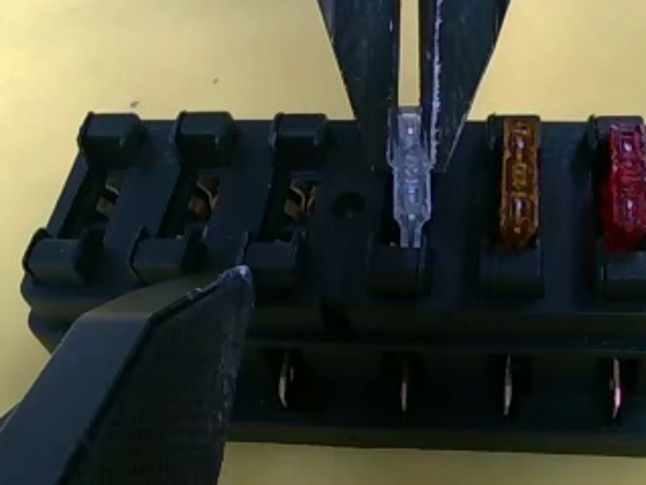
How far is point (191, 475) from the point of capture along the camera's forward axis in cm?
8.3

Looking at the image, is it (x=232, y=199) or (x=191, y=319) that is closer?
(x=191, y=319)

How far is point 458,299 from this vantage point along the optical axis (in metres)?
0.102

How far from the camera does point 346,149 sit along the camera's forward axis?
0.405 ft

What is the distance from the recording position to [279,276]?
0.351ft

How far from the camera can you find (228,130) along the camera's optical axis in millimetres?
128

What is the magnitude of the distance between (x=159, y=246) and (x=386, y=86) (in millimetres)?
39

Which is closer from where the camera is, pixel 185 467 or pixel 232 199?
pixel 185 467

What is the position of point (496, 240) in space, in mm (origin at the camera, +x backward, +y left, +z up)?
(-104, -23, 0)

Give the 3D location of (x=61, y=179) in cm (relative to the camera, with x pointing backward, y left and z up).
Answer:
(-16.6, 5.0, 1.2)

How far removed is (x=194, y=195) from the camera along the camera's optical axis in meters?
0.130

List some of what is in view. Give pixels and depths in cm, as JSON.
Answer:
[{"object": "black fuse box", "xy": [364, 295], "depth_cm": 10.5}]

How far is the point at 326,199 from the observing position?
0.117 meters

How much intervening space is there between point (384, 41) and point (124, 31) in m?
0.106

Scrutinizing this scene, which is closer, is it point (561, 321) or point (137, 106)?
point (561, 321)

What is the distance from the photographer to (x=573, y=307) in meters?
0.098

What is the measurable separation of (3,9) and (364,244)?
5.31 inches
